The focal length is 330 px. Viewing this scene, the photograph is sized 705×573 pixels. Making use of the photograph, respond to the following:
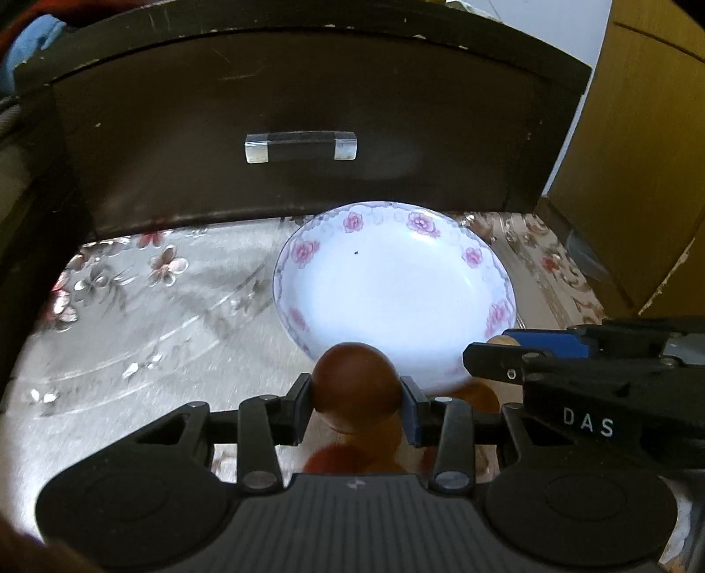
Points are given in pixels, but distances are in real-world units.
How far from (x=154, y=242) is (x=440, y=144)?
0.285 meters

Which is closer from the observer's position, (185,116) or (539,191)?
(185,116)

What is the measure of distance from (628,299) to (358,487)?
0.813 m

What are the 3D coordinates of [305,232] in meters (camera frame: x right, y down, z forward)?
(-0.041, -0.060, 0.260)

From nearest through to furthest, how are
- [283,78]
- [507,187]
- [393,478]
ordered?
[393,478]
[283,78]
[507,187]

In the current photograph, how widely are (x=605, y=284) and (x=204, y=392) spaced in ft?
2.791

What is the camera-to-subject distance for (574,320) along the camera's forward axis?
0.870 feet

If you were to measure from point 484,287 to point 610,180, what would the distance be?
2.205ft

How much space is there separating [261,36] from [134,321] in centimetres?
24.1

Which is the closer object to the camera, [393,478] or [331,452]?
[393,478]

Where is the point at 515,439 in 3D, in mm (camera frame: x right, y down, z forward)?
(42, 35, 73)

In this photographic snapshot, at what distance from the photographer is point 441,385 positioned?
19.1 centimetres

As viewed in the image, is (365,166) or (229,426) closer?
(229,426)

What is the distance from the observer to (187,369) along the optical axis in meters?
0.208

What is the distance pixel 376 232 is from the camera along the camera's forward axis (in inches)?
11.43

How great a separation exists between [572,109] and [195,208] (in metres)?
0.392

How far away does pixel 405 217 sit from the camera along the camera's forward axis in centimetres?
29.0

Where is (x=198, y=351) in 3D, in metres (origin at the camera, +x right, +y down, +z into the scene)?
(-0.115, 0.034, 0.218)

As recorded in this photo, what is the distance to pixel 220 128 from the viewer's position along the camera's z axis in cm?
22.2

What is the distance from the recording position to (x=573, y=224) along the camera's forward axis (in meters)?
0.725

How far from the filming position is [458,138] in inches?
10.40

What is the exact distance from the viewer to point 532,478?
0.182ft

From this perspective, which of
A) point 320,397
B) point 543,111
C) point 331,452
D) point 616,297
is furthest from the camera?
point 616,297
